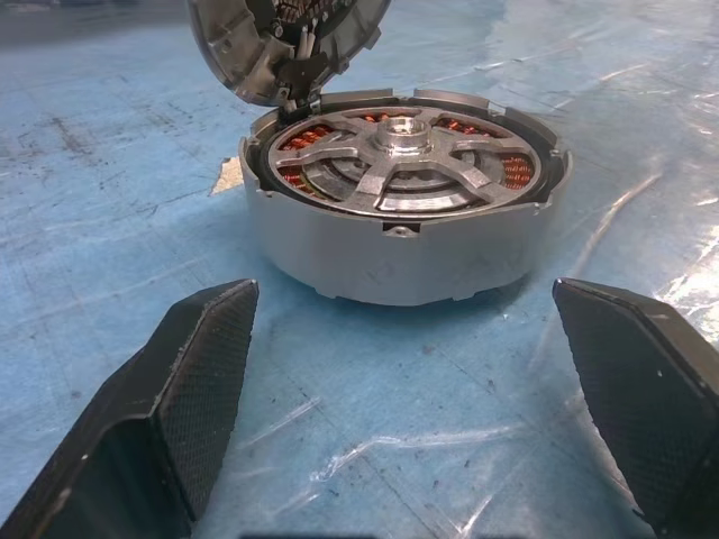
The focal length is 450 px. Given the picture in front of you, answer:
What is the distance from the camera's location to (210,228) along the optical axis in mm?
153

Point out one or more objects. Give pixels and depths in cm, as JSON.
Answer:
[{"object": "spoked rotor", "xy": [404, 167], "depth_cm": 12.1}]

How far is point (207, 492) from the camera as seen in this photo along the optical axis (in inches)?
2.98

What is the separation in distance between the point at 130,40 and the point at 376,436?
1.252 ft

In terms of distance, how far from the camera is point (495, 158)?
134 mm

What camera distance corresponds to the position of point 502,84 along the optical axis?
0.273 m

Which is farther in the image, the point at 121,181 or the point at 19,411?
the point at 121,181

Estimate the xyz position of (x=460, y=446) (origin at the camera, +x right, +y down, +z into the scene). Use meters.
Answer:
(0.021, 0.037, 0.093)

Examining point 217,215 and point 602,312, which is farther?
point 217,215

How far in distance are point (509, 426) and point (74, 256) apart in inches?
5.40

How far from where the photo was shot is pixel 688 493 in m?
0.062

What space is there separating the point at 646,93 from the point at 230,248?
0.863 feet

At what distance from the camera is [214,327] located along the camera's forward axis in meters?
0.079

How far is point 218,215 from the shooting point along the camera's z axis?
0.159 meters

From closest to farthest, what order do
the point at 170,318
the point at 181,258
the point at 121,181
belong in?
1. the point at 170,318
2. the point at 181,258
3. the point at 121,181

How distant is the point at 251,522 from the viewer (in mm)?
81

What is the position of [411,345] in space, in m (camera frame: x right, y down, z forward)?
(0.014, 0.019, 0.114)

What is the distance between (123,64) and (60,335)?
255 mm
